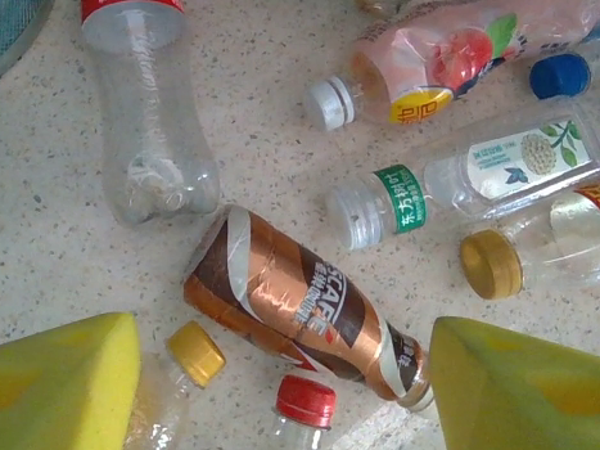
Input: If this image had been mistakenly mirrored left-to-right, on which side of the white cap seen at <329, 102> would the red-capped bottle seen at <161, 171> appear, left or right?
Output: right
Input: Sorting by position in the frame with the lowest in the image listed first, which of the red-capped bottle seen at <161, 171> or the white cap seen at <329, 102> comes first?
Output: the red-capped bottle
Input: A tight bounding box around the white cap seen at <329, 102> must grow to also include the red-capped bottle seen at <161, 171>. Which side edge has to be pushed outward, the right or left one?
Output: left
